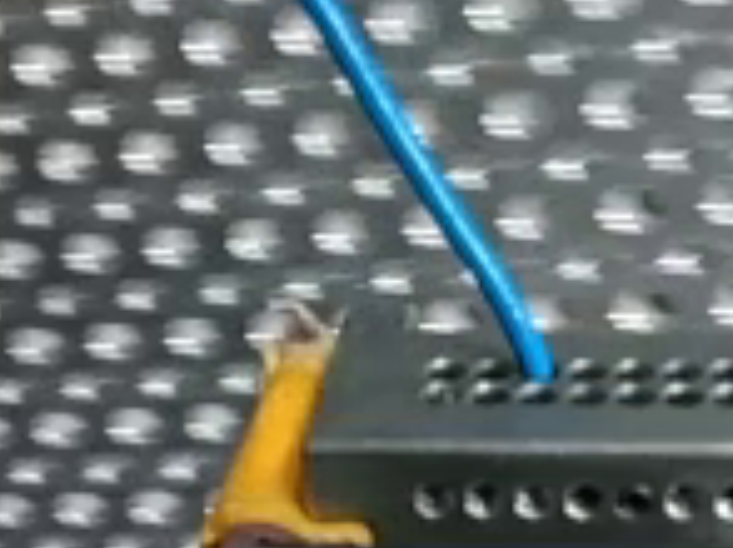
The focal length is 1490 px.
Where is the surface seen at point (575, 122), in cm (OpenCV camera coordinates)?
(3.8, -2.8, 27.2)

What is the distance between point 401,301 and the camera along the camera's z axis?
0.30 meters

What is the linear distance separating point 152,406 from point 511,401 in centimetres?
22.2

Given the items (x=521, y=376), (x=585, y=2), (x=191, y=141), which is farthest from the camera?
(x=191, y=141)

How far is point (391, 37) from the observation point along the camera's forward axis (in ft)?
0.92

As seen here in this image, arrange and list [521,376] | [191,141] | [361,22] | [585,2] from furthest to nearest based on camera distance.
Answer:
[191,141]
[361,22]
[585,2]
[521,376]

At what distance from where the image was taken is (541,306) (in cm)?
28.7

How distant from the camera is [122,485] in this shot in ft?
1.14

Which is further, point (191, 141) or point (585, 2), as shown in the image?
point (191, 141)

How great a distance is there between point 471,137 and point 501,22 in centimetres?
2.3

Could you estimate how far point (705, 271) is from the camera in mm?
271

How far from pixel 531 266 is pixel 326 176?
0.147 feet

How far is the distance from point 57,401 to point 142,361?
26 millimetres

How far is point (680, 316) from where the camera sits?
276 millimetres

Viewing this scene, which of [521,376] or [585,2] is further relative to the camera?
[585,2]

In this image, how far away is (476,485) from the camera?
0.12 metres

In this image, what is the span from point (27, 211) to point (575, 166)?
122 millimetres

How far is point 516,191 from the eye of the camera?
0.28m

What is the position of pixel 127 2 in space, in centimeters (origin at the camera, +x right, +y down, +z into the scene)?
(-4.6, -5.3, 30.3)

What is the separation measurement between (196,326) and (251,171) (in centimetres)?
3.9

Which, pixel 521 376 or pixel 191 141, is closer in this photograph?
pixel 521 376

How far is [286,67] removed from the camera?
0.29 metres

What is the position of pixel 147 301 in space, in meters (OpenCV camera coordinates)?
(-0.046, 0.006, 0.326)
